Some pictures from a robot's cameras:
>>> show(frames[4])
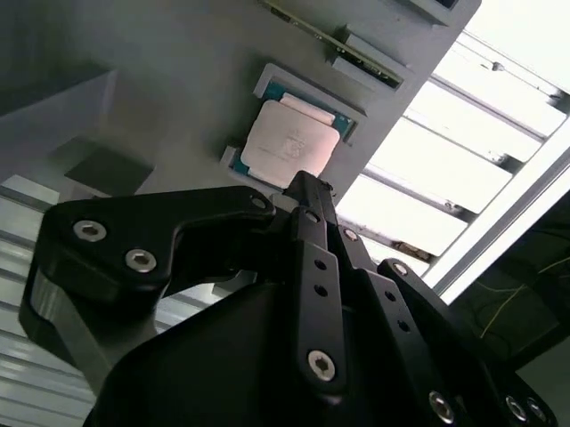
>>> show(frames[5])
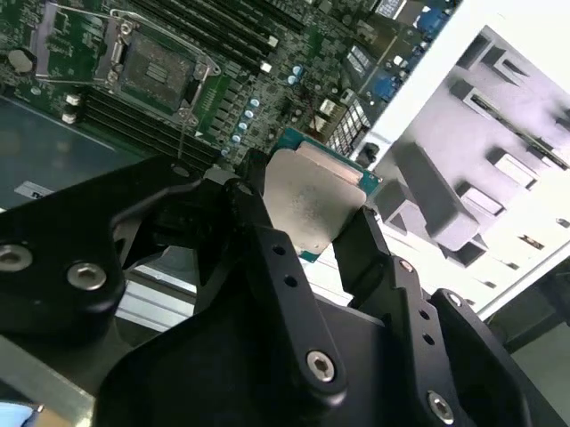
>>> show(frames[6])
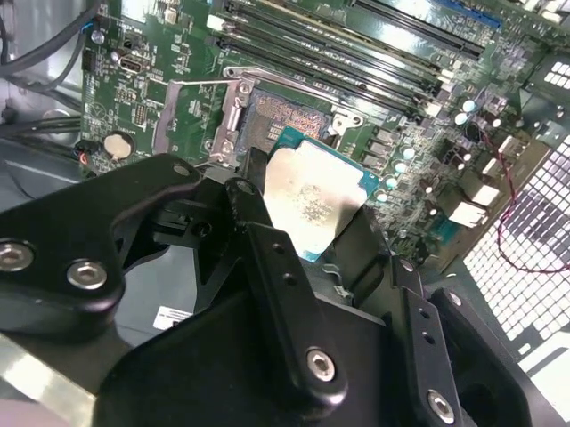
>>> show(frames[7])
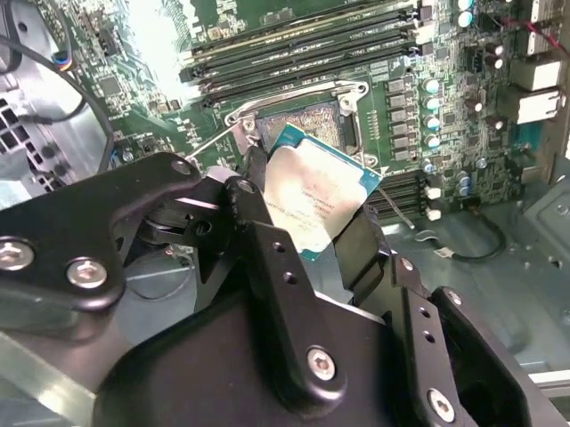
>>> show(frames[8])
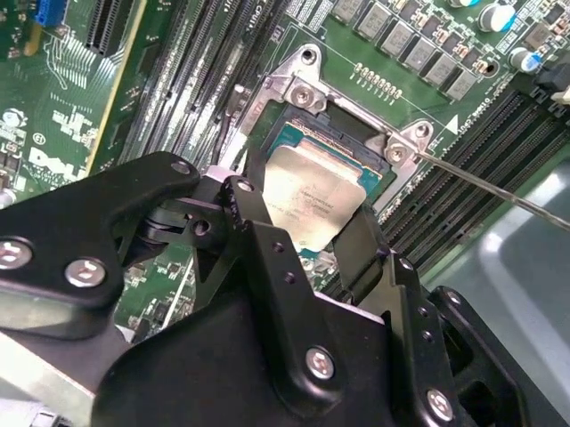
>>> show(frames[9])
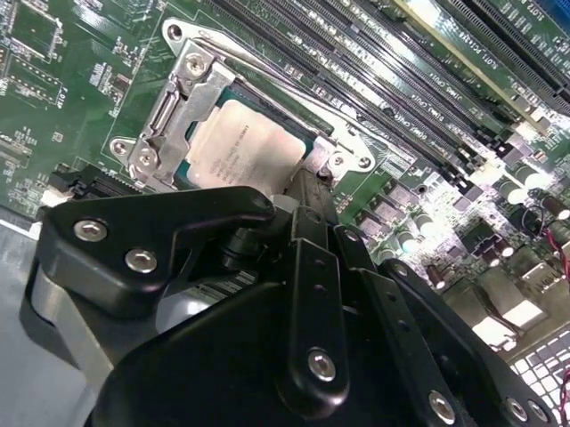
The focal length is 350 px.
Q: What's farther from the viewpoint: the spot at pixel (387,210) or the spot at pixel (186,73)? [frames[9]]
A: The spot at pixel (387,210).
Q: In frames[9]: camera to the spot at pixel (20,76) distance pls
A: 5.6 inches.
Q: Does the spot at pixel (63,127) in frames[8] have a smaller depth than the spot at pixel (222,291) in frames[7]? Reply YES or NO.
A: NO.
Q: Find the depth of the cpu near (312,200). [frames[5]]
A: 5.6 inches.
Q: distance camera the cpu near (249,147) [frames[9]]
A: 5.8 inches.
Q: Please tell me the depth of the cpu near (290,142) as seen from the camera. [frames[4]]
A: 7.2 inches.
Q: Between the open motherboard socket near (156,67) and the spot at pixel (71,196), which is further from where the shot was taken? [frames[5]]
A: The open motherboard socket near (156,67).
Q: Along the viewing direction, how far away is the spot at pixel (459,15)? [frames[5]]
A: 6.5 inches.
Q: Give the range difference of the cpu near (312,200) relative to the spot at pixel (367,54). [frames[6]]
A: -3.3 inches.
